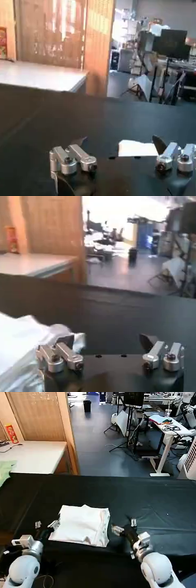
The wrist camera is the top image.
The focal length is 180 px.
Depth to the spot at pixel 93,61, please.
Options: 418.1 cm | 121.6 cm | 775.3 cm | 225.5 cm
121.6 cm
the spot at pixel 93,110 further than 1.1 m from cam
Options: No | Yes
No
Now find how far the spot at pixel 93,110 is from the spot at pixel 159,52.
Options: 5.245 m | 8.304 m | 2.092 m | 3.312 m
2.092 m
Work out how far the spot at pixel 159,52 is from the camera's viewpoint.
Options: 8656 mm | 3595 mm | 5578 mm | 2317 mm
2317 mm
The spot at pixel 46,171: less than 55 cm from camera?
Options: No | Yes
Yes
